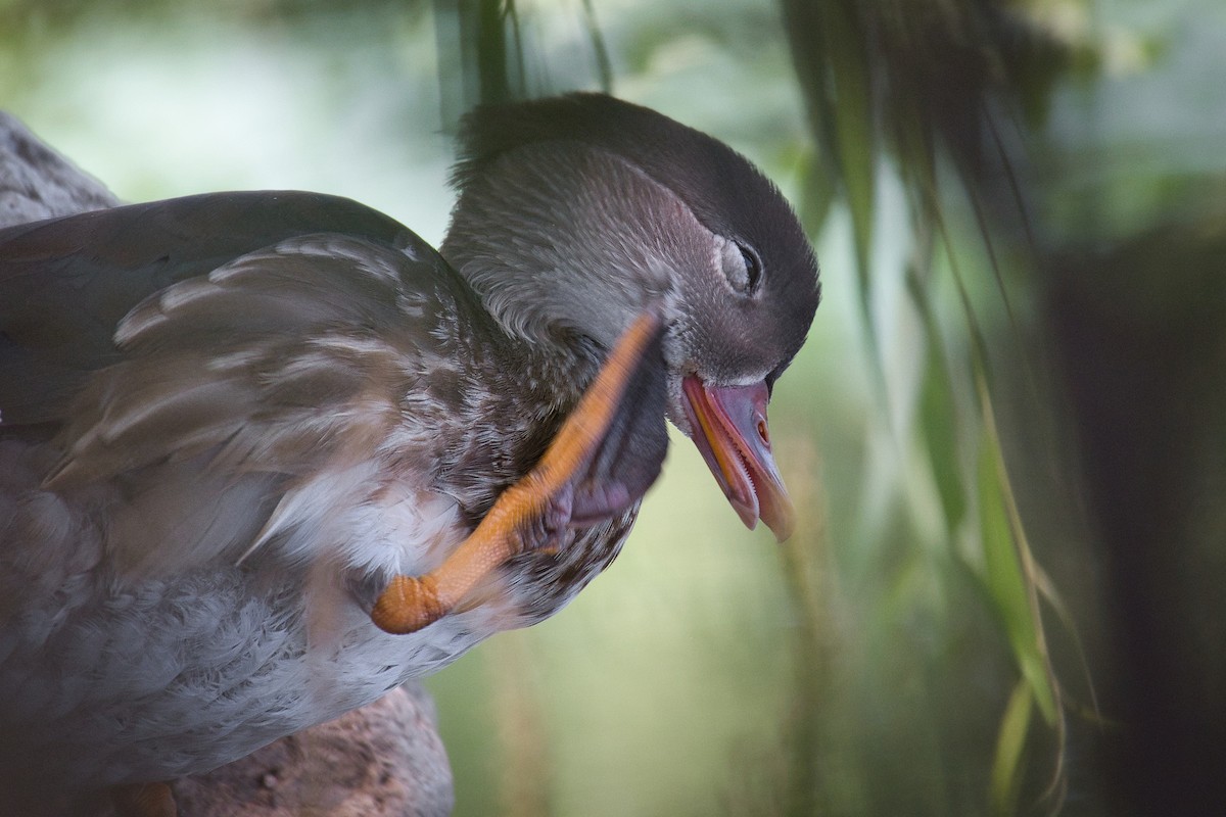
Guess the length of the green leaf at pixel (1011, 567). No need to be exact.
8 cm
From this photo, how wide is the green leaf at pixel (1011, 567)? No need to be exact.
1 cm
